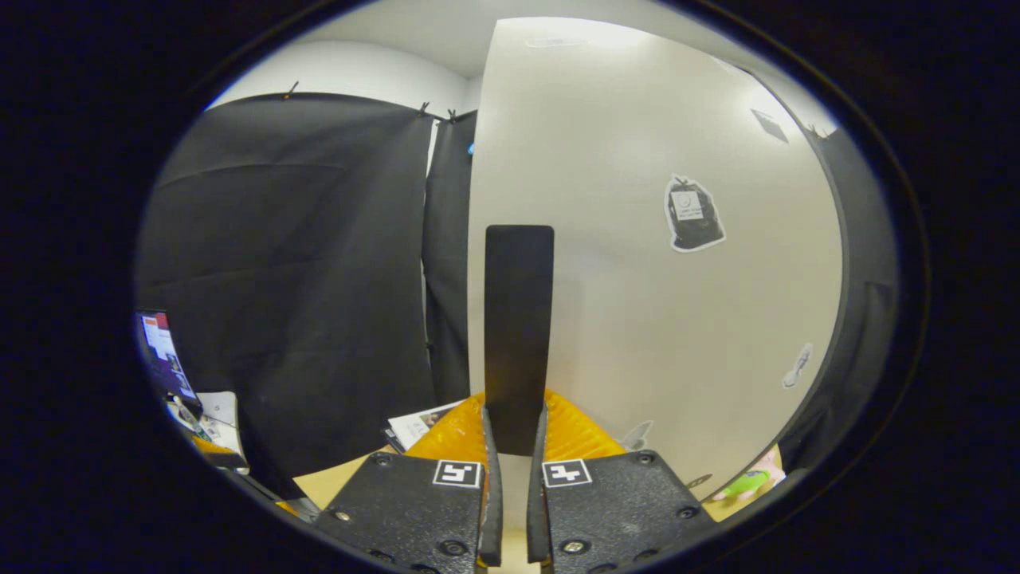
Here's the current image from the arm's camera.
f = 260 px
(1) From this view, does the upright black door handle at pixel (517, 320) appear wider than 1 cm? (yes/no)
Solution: yes
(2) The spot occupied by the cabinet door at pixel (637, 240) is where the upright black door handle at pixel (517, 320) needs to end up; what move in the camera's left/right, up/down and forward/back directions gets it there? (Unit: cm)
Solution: right by 7.0, then up by 4.8, then forward by 1.7
